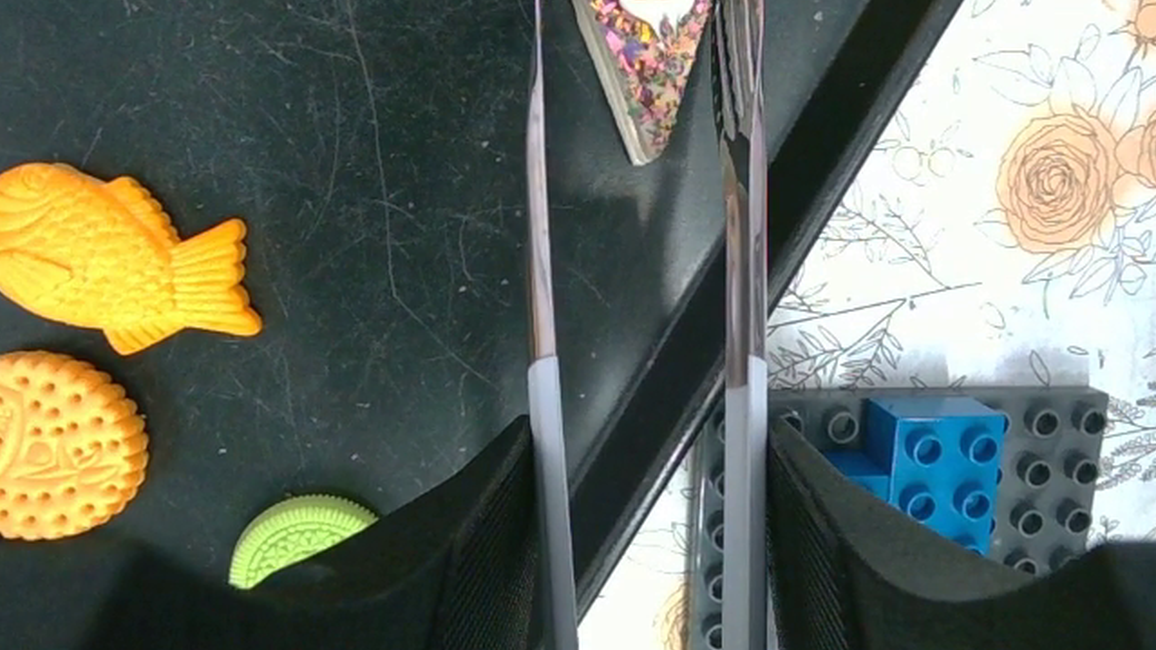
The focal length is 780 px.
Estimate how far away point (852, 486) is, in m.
0.106
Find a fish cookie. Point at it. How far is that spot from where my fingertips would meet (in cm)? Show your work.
Where the fingertips would meet: pixel (655, 425), depth ≈ 14.9 cm
Fish cookie: pixel (75, 247), depth ≈ 17.4 cm
Forward = object depth - fingertip depth = 17.4 - 14.9 = 2.5 cm
Right of the fingertips ≈ -13.2 cm
Down from the fingertips ≈ -3.7 cm
Total distance = √(forward² + right² + down²) = √(2.5² + (-13.2)² + (-3.7)²) = 13.9 cm
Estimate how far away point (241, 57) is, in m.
0.188
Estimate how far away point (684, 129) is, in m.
0.207
